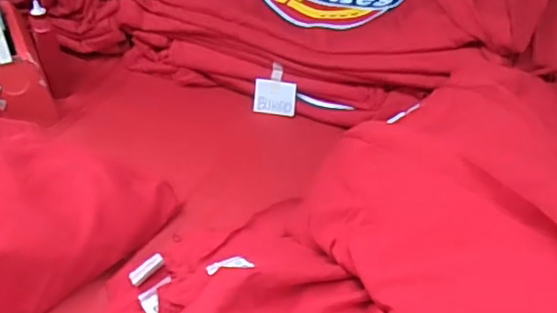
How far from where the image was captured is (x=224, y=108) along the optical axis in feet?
2.419

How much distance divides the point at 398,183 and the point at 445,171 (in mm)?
41

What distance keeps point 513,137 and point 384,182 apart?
4.48 inches

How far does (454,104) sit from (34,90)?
0.470 m

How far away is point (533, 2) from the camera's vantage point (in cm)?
60.5

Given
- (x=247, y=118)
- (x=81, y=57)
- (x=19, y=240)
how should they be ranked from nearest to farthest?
(x=19, y=240) < (x=247, y=118) < (x=81, y=57)

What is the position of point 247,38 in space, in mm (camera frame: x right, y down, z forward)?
(-39, -146, 717)

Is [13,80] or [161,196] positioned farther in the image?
[13,80]

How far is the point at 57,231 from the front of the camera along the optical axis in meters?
0.492

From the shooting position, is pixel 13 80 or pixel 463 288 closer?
pixel 463 288

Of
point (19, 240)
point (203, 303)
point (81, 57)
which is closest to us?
point (203, 303)

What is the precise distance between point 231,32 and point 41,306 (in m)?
0.394

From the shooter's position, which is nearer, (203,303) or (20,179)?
(203,303)

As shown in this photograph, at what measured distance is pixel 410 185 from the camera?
1.633 feet

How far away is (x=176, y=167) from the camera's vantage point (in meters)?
0.617

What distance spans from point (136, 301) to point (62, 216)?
0.098 metres

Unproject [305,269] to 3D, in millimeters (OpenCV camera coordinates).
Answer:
(22, 93, 479)

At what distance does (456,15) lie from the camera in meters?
0.607

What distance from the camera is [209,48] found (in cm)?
74.0

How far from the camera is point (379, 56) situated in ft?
2.159

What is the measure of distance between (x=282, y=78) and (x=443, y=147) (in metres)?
0.273

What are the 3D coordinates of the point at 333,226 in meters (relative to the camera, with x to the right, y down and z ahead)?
(0.048, 0.061, 0.500)

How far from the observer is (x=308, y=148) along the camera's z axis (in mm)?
690
